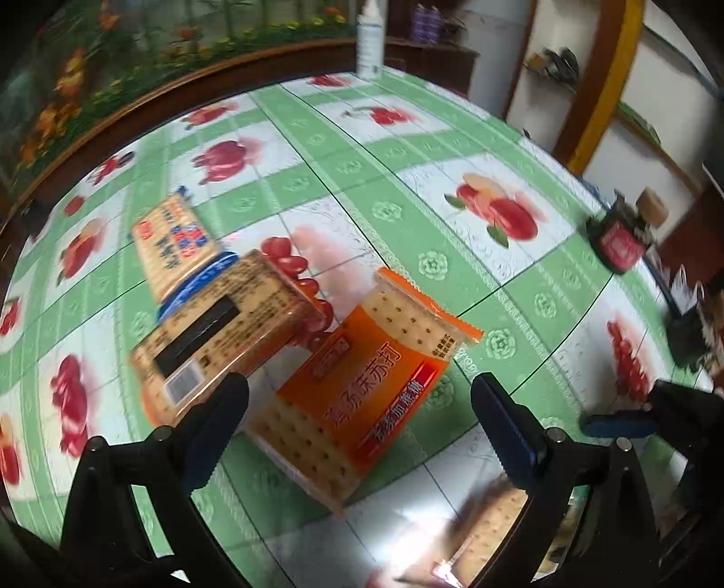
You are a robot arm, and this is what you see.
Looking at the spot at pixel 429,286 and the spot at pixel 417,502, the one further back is the spot at pixel 429,286.
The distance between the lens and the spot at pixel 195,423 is 7.0 centimeters.
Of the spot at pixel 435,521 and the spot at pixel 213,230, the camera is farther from the spot at pixel 213,230.
